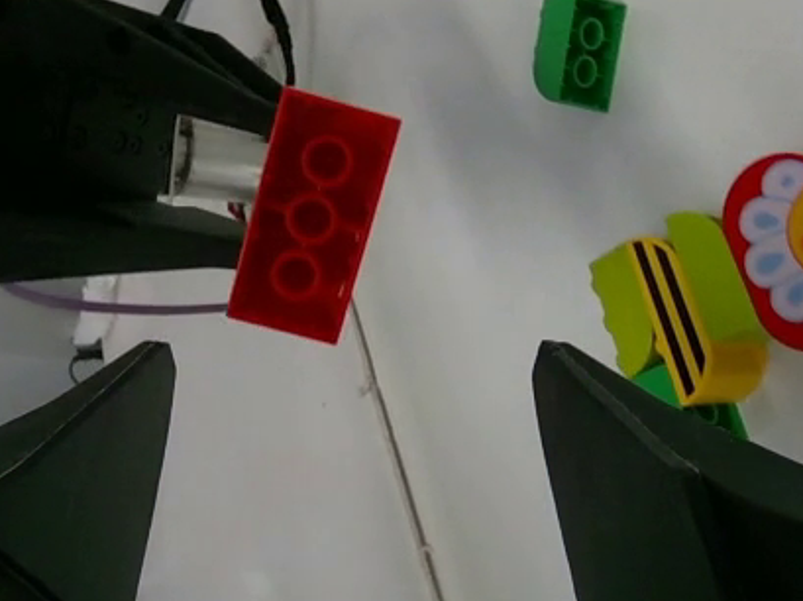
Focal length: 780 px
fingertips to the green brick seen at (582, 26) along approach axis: 20.2 centimeters
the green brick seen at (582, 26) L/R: right
